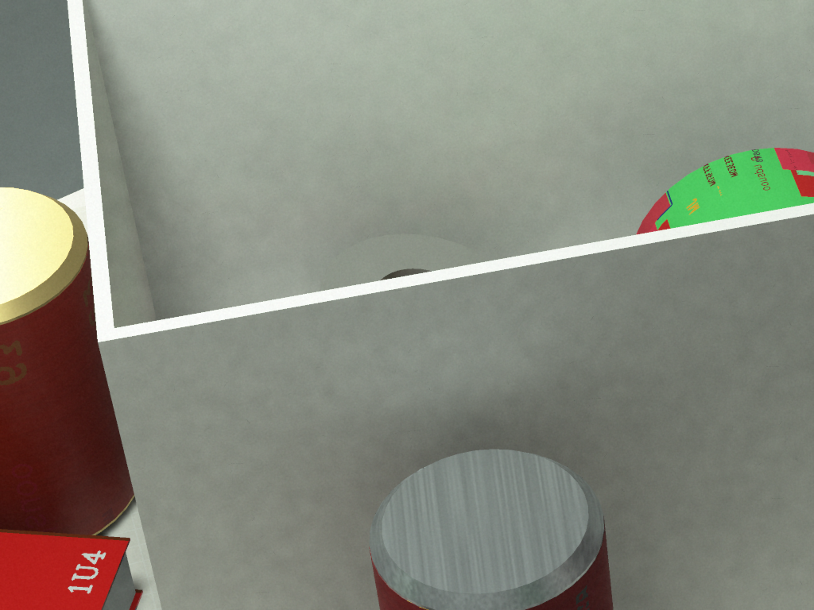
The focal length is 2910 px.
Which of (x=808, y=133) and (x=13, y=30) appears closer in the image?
(x=808, y=133)

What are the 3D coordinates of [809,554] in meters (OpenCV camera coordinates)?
(0.125, 0.078, 0.906)

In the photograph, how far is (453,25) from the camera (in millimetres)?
1000

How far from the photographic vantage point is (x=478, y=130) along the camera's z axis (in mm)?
1029

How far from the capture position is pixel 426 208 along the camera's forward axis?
1.047 metres

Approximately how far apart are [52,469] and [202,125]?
132 mm

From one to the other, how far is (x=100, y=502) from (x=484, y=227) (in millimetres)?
175

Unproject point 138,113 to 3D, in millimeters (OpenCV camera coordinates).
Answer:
(-93, -66, 1005)

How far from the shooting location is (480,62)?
1.012 m

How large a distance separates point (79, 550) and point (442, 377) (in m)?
0.180

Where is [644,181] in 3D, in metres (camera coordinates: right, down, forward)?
(0.086, -0.045, 1.054)

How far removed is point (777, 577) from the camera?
2.987 ft

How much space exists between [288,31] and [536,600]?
0.278 meters

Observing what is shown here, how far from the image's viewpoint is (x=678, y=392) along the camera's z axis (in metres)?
0.857

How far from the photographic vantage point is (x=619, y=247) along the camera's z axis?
2.694 feet

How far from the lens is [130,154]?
101.5 centimetres

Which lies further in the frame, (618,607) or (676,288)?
(618,607)

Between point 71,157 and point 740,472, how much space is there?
1.808 meters

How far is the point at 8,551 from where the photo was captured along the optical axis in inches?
38.04

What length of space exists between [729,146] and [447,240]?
0.373ft

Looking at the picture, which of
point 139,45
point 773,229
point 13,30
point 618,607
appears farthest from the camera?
point 13,30

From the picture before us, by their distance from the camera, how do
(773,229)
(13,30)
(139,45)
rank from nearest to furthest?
(773,229) < (139,45) < (13,30)

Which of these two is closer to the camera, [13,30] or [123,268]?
[123,268]
